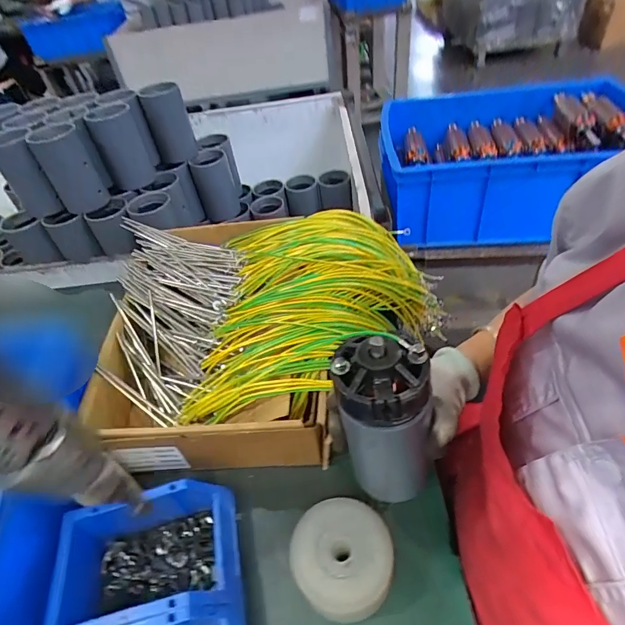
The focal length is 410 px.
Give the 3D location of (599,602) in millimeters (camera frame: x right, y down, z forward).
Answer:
(149, 150, 215)

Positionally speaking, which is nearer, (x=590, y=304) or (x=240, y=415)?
(x=590, y=304)

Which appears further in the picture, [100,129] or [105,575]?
[100,129]

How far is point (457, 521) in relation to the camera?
0.406m

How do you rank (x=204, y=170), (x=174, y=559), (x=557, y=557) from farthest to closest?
(x=204, y=170) → (x=174, y=559) → (x=557, y=557)

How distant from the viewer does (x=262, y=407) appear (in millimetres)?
455

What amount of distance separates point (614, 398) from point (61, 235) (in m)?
0.778

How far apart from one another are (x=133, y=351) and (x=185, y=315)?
83mm

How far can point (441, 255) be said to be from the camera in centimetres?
80.3

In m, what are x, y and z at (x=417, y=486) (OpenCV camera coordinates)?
(0.097, 0.161, 0.384)

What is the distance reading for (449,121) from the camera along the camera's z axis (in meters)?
0.916

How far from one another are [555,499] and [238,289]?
446 millimetres

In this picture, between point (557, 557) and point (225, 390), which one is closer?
point (557, 557)

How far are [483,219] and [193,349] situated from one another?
0.560m

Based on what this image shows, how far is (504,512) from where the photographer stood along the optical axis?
10.74 inches

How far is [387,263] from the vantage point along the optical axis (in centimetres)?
58.9

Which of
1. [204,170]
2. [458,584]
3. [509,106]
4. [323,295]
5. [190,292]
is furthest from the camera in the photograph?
[509,106]

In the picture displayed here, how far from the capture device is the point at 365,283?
542mm

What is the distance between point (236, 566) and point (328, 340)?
24.1cm

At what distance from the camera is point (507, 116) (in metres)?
0.908

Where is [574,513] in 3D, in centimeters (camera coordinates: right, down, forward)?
(14.8, 11.4, 23.4)

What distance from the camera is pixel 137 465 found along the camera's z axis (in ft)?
1.529

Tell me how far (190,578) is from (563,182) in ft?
2.641
